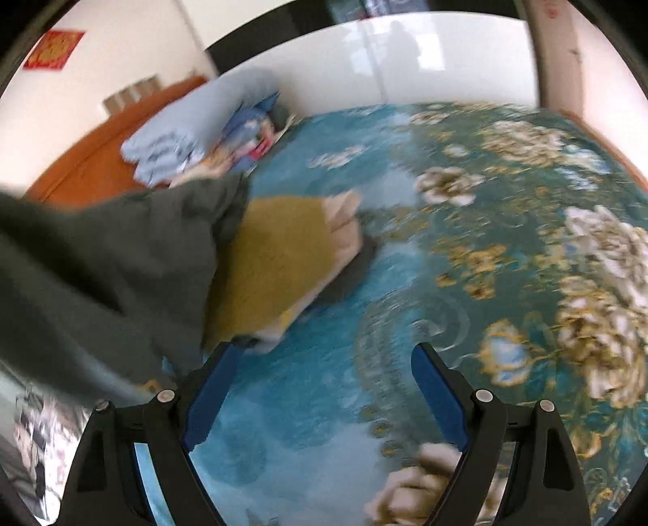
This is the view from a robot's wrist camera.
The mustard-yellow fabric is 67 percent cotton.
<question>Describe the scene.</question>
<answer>A bed with a blue-green floral cover fills most of the view, with folded blue bedding near its wooden edge. Dark grey and mustard-yellow fabric is bunched on the left, and two black gripper fingers with blue pads reach in from the bottom. Behind the bed are a glossy white surface and a pale wall with a red decoration.</answer>
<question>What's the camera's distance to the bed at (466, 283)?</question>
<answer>That's 31.5 cm.</answer>
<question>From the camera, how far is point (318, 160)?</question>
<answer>76.4 cm or so.</answer>
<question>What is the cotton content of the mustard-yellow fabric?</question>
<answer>The mustard-yellow fabric is 67 percent cotton.</answer>
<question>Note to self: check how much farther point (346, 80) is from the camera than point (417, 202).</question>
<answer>Close to 67.9 cm.</answer>
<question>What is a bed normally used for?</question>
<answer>Sleeping or resting.</answer>
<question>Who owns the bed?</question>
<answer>Can't tell from the photo.</answer>
